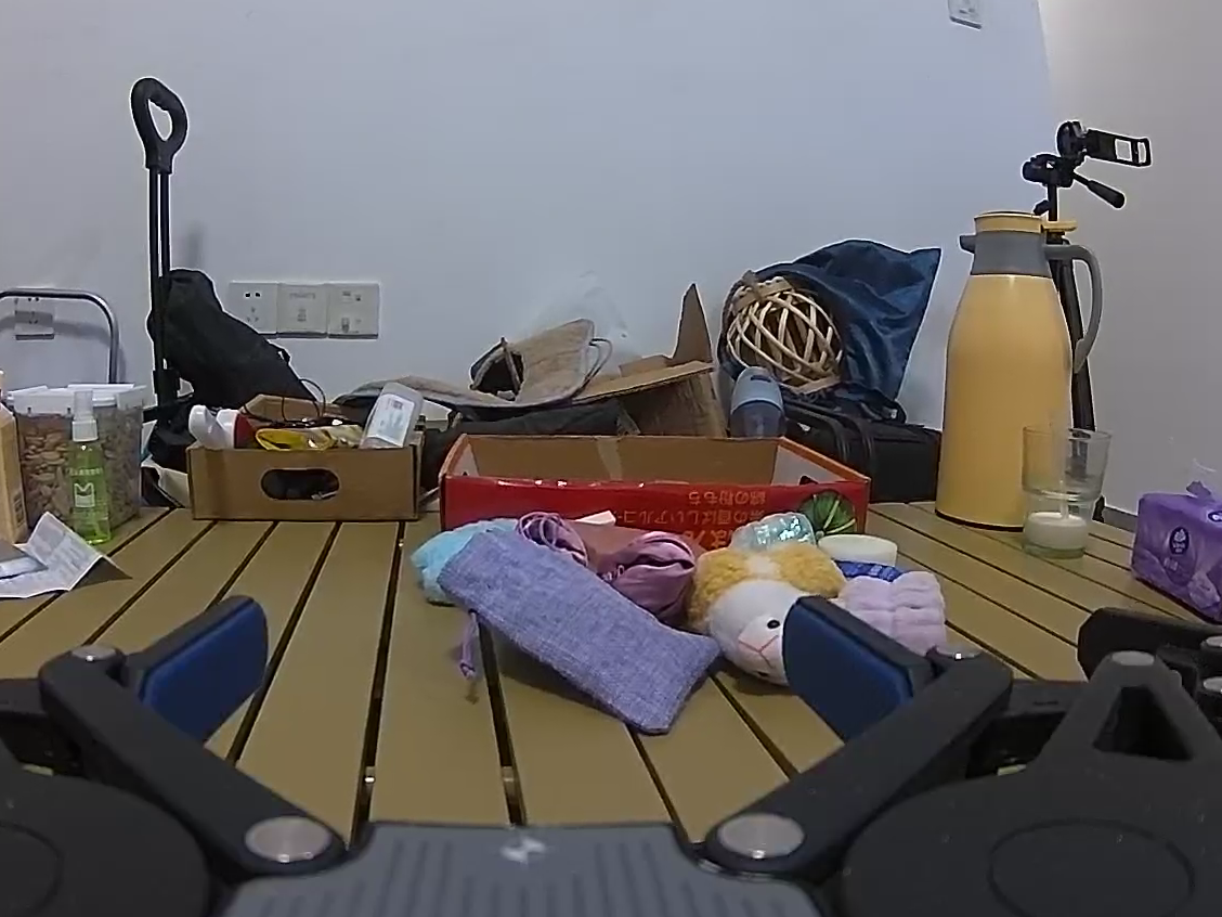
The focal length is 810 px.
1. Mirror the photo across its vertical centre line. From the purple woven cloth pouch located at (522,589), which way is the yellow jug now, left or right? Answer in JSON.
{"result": "left"}
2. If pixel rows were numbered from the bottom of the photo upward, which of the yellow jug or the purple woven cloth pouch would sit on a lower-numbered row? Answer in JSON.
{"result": "the purple woven cloth pouch"}
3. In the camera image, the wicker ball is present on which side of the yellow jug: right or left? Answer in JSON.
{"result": "left"}
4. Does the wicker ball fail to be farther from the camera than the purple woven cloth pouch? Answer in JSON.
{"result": "no"}
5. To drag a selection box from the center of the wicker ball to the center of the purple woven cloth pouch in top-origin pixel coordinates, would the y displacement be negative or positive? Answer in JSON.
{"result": "positive"}
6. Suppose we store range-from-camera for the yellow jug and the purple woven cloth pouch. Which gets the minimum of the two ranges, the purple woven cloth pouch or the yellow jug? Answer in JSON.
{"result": "the purple woven cloth pouch"}
